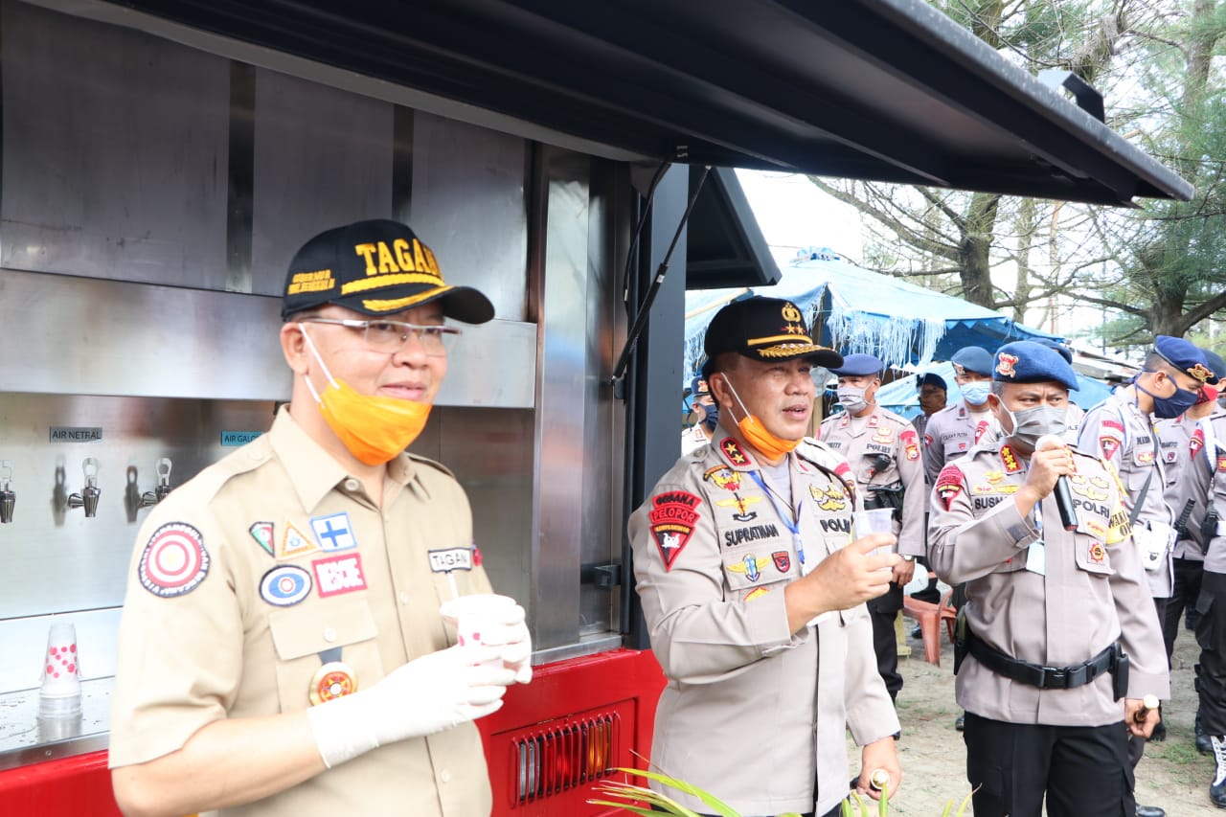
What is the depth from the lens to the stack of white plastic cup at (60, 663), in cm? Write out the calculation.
Edges: (63, 621), (59, 717)
Real span across the view ≈ 24.2 cm
Span in the image = √((63 − 59)² + (717 − 621)²) = 96 px
Focal length ≈ 970 px
Distance from the camera = focal length × real span ÷ span in the image = 970 × 24.2 ÷ 96 = 244.5 cm
